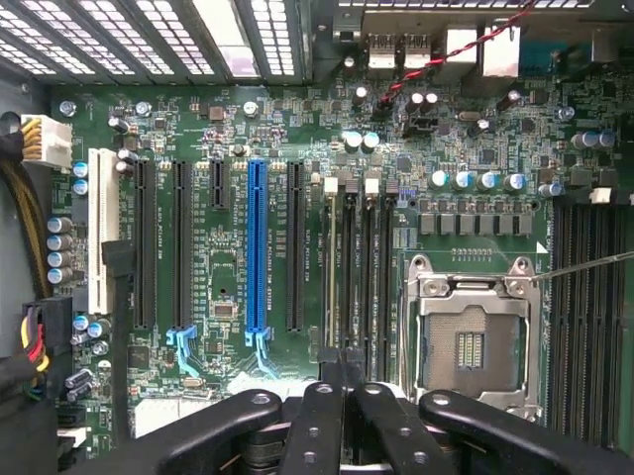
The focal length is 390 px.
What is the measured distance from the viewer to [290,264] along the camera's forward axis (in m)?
0.209

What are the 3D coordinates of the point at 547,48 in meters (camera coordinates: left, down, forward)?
(-0.120, -0.100, 0.199)

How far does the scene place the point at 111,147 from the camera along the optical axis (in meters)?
0.211

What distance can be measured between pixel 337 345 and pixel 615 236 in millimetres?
161

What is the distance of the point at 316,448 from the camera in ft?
0.252

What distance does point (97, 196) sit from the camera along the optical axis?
0.658 feet

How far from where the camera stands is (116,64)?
18.7cm

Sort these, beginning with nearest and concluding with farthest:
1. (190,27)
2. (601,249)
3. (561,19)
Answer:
(190,27), (561,19), (601,249)

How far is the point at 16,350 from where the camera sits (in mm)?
196

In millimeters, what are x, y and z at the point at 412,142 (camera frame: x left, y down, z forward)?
(-52, -54, 211)

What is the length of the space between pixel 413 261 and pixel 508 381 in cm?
8.4

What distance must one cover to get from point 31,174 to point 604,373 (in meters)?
0.321

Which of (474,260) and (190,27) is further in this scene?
(474,260)

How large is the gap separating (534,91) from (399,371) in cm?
16.8

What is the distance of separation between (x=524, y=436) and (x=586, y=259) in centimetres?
16.3

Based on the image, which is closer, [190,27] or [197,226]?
[190,27]

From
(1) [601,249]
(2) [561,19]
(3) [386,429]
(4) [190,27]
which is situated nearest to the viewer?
(3) [386,429]

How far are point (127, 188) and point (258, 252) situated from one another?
8.1 cm

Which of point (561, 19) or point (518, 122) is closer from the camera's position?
point (561, 19)

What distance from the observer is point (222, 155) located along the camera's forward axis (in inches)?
8.32

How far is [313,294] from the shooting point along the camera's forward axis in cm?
21.3

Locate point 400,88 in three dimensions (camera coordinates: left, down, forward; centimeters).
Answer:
(-4.5, -8.2, 20.6)

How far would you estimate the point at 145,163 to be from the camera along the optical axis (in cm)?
20.3
